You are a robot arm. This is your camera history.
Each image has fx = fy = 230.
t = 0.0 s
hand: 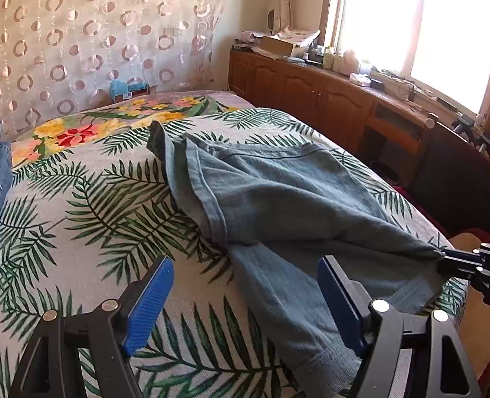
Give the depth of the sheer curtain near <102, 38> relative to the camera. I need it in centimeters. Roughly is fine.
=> Approximately 120 centimetres
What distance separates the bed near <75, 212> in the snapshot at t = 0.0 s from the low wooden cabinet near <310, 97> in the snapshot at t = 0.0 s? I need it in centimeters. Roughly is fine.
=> Approximately 150 centimetres
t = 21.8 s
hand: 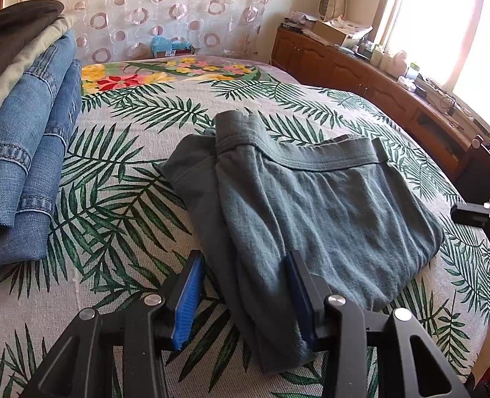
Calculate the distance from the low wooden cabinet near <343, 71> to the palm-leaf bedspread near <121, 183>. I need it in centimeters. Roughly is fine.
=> Approximately 165 centimetres
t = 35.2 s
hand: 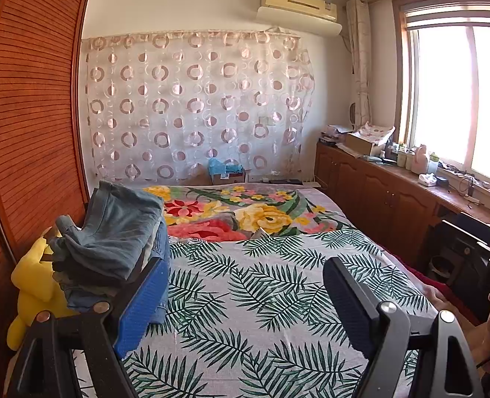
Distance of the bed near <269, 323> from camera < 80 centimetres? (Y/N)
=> Y
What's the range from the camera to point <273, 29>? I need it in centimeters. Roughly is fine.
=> Approximately 176 centimetres
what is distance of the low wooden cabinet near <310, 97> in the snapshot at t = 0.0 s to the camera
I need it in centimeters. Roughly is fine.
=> Approximately 138 centimetres
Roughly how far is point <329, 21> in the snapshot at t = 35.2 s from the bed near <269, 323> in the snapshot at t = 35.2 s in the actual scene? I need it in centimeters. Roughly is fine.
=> Approximately 238 centimetres
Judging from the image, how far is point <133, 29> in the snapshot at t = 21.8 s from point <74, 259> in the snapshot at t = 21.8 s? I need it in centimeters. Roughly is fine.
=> Approximately 193 centimetres
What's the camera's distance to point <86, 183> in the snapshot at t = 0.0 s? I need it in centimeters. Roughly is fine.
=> Approximately 23 centimetres
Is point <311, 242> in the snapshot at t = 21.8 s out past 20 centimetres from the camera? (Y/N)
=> N
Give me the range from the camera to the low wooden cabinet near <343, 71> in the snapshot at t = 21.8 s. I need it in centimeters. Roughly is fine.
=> Approximately 132 centimetres
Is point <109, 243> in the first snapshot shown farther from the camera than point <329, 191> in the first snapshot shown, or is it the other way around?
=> Point <329, 191> in the first snapshot shown
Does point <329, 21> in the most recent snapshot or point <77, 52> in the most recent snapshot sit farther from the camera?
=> Point <329, 21> in the most recent snapshot
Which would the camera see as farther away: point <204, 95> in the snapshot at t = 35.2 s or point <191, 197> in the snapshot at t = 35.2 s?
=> Point <204, 95> in the snapshot at t = 35.2 s
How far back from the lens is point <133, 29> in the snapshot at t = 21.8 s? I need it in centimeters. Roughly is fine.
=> Approximately 126 centimetres
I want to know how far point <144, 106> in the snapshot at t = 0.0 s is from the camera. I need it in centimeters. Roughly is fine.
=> Approximately 109 centimetres
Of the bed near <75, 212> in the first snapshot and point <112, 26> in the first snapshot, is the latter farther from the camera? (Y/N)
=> Y
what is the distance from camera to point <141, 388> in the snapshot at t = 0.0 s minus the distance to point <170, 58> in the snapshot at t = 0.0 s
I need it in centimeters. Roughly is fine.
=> Approximately -153 centimetres
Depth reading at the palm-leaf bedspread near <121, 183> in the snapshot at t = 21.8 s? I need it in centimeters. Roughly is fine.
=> Approximately 15 centimetres
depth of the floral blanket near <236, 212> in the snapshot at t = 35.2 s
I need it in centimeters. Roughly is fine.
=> Approximately 121 centimetres
